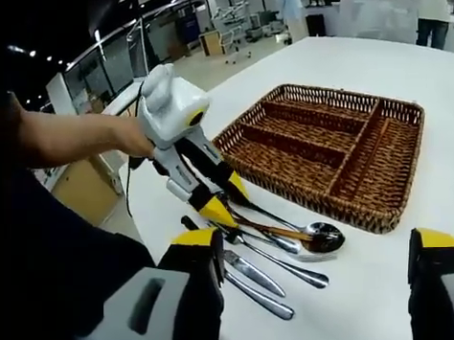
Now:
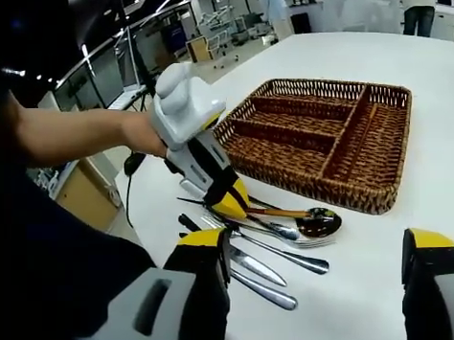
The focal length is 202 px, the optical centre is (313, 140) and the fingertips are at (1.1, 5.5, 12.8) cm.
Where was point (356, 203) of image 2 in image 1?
[361, 222]
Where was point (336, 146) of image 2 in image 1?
[345, 162]
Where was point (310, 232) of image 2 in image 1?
[313, 246]
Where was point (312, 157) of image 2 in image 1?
[320, 170]
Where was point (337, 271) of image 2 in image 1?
[337, 286]
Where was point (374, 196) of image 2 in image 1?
[379, 218]
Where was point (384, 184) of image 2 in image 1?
[390, 204]
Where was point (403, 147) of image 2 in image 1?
[412, 168]
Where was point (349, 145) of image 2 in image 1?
[358, 160]
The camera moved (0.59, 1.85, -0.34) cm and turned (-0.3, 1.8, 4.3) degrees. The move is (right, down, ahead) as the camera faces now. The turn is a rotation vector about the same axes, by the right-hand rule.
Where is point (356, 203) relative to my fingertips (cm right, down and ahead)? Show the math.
In image 1: (361, 222)
Lens distortion: too large to triangulate
Estimated depth ≈ 24.6 cm
Right of the camera ≈ 5.5 cm
Down from the camera ≈ 8.0 cm
From the fingertips = (right, down, depth) - fingertips = (5.5, 8.0, 24.6) - (1.1, 5.5, 12.8) = (4.4, 2.5, 11.8) cm
Would closing now pinch that exact spot? no
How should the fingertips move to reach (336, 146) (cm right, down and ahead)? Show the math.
In image 1: (345, 162)
Lens distortion: small
Corrected for the turn = (345, 162) rotated by (0.3, -1.8, -4.3) degrees = (340, 159)
Disparity in y = 159 - 146 = 13 px
Pixels from centre = 159 - 140 = 19 px
Depth = (focal length * move down - pixels from centre * move ahead) / disparity = (202 * 1.85 - 19 * (-0.34)) / 13 = (373.7 - (-6.46)) / 13 = 380.16 / 13 = 29.2 cm
Right of the camera ≈ 3.3 cm
Down from the camera ≈ 0.7 cm
From the fingertips = (right, down, depth) - fingertips = (3.3, 0.7, 29.2) - (1.1, 5.5, 12.8) = (2.2, -4.8, 16.4) cm
Would closing now pinch that exact spot? no
